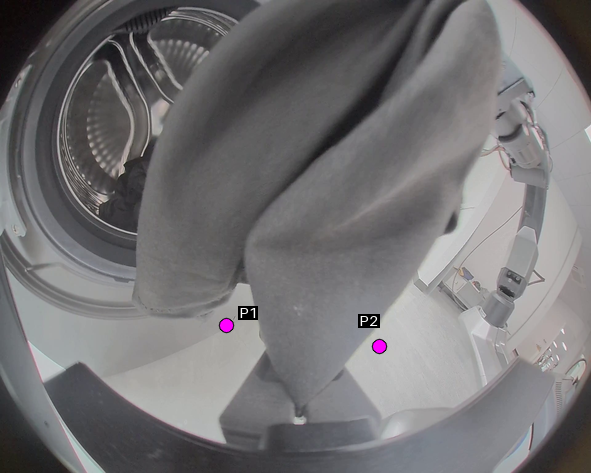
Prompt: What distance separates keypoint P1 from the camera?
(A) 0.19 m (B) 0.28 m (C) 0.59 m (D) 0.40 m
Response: D

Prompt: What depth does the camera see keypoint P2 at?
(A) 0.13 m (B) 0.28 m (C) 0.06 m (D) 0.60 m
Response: D

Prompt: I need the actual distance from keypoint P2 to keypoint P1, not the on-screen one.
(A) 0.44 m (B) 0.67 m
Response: B

